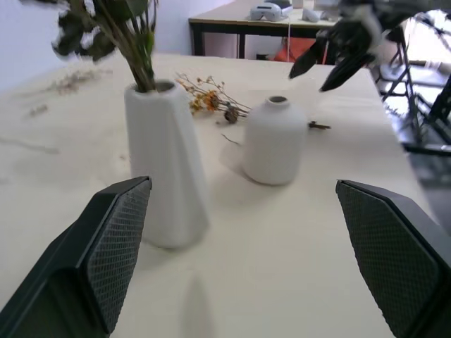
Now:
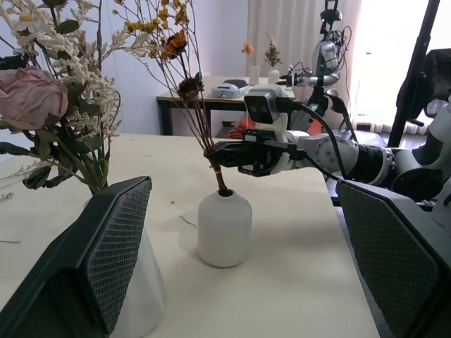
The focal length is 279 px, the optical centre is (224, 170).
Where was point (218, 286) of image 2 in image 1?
[264, 203]
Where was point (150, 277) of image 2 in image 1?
[198, 180]
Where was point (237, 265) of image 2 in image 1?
[284, 184]
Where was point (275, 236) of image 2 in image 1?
[326, 159]
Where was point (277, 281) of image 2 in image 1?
[329, 202]
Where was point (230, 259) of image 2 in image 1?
[278, 176]
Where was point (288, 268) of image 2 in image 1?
hidden
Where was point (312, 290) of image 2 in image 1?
hidden
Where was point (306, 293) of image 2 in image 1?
hidden
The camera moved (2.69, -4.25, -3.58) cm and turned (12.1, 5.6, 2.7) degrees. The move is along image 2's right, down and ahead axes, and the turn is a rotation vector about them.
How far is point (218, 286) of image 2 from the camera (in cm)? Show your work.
Match in image 1: (264, 203)
Lens distortion: small
With the camera's turn undone = (264, 203) rotated by (-12.1, -5.6, -2.7) degrees = (241, 263)
Disparity in x = 241 - 218 = 23 px
Pixels from centre = 241 - 224 = 17 px
Depth = (focal length × move right - pixels from centre × move ahead) / disparity = (279 × 2.69 - 17 × (-3.58)) / 23 = (750.51 - (-60.86)) / 23 = 811.37 / 23 = 35.3 cm
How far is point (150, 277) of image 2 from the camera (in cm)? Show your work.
Match in image 1: (198, 180)
Lens distortion: small
With the camera's turn undone = (198, 180) rotated by (-12.1, -5.6, -2.7) degrees = (171, 243)
Disparity in y = 243 - 277 = -34 px
Pixels from centre = 243 - 170 = 73 px
Depth = (focal length × move down - pixels from centre × move ahead) / disparity = (279 × (-4.25) - 73 × (-3.58)) / (-34) = (-1185.75 - (-261.34)) / (-34) = -924.41 / (-34) = 27.2 cm
